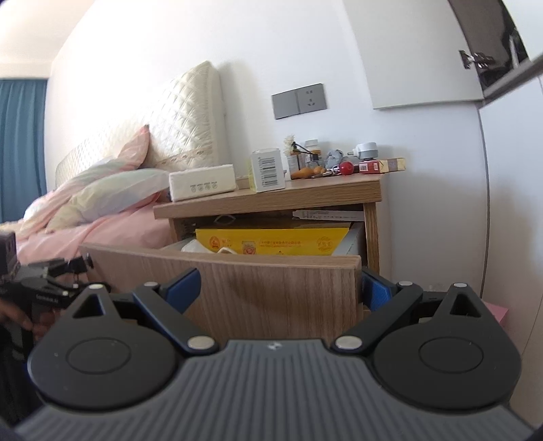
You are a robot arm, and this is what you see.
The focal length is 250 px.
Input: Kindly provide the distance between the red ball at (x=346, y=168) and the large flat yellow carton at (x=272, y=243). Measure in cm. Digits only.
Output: 23.7
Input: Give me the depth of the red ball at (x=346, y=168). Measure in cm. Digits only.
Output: 51.3
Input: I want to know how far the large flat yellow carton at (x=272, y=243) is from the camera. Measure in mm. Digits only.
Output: 402
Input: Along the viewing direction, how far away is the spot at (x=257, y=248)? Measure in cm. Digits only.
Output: 41.3
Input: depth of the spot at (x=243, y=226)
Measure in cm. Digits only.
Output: 43.1
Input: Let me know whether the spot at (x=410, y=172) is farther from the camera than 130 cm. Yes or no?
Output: no
